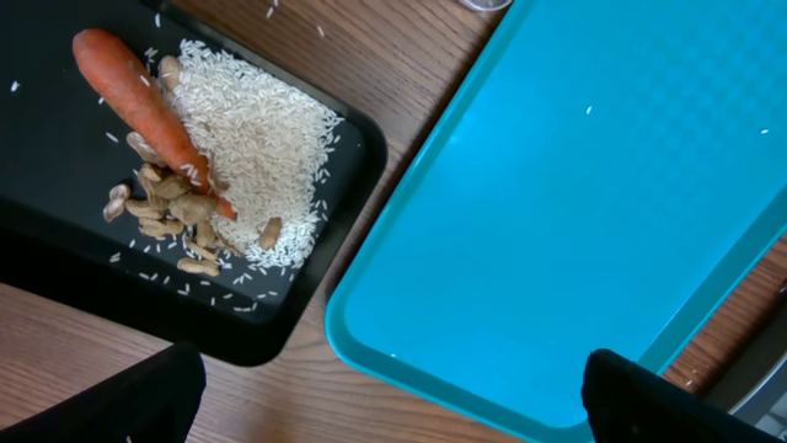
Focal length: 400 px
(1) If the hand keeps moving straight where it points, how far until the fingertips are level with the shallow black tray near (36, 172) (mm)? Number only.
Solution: 165
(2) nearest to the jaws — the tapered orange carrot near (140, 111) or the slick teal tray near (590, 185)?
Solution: tapered orange carrot
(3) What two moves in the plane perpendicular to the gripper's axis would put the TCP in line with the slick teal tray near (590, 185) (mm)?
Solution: 151 to the right, 37 down
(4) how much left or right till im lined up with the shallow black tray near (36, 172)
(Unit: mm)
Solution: 224 to the left
